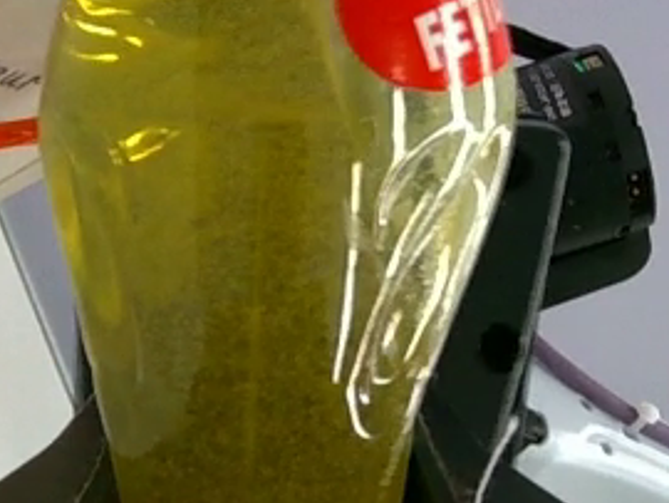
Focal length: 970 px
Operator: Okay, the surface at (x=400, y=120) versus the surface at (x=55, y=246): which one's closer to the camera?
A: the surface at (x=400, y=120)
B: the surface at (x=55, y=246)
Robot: A: the surface at (x=400, y=120)
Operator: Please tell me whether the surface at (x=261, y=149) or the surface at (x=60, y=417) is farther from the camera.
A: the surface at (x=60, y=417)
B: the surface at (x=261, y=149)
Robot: A: the surface at (x=60, y=417)
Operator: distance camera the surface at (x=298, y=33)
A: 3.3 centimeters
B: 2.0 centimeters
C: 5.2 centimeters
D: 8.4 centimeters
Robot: D: 8.4 centimeters
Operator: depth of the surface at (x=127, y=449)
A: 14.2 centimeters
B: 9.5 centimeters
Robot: B: 9.5 centimeters
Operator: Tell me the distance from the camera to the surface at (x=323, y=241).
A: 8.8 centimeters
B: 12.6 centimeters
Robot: A: 8.8 centimeters
